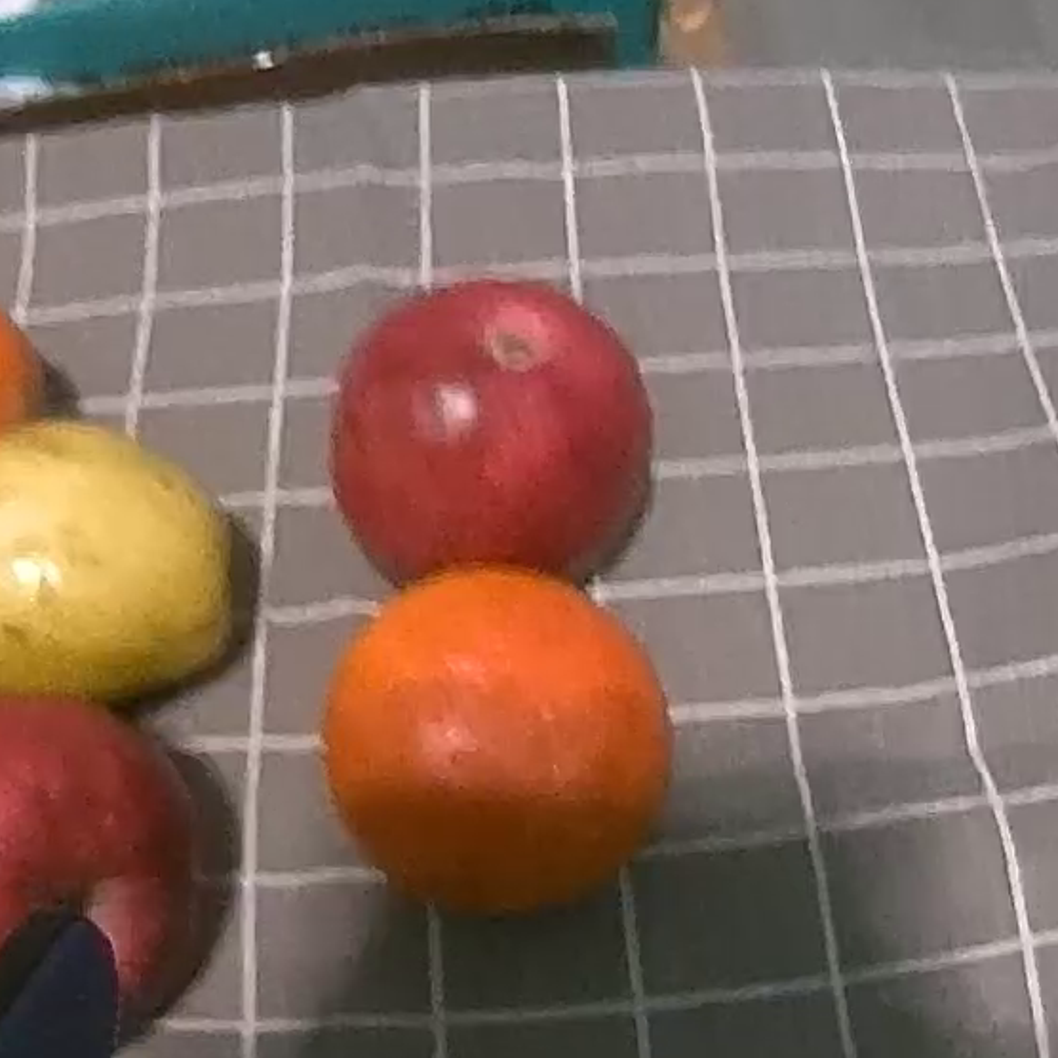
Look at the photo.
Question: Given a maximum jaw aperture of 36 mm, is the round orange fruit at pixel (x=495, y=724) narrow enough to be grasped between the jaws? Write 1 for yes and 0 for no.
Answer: 0

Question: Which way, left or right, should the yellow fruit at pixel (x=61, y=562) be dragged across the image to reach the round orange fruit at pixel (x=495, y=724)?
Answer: right

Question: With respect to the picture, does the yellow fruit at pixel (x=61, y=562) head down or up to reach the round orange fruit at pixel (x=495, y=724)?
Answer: down

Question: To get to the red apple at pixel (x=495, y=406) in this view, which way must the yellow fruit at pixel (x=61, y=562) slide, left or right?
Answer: right

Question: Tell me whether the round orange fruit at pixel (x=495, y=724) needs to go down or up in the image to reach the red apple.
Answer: up

